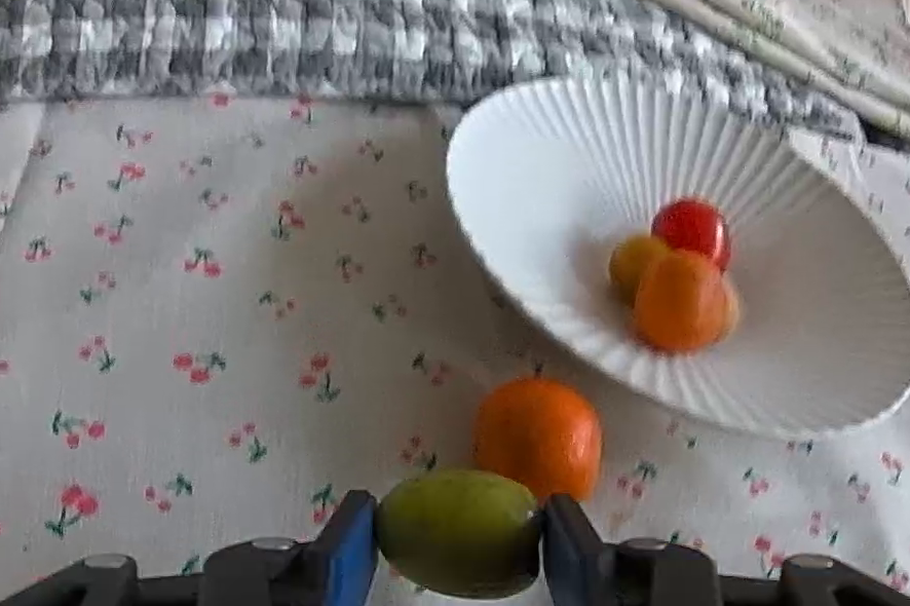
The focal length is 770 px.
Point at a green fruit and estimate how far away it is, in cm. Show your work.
Location: (459, 531)
Edge pixels: (457, 468), (457, 597)
Span in the image = 597 - 468 = 129 px
Real span ≈ 2.5 cm
Depth = focal length · real span / span in the image = 770 · 2.5 / 129 = 14.9 cm
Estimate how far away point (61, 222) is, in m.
0.276
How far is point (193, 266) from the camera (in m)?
0.275
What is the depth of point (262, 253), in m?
0.288
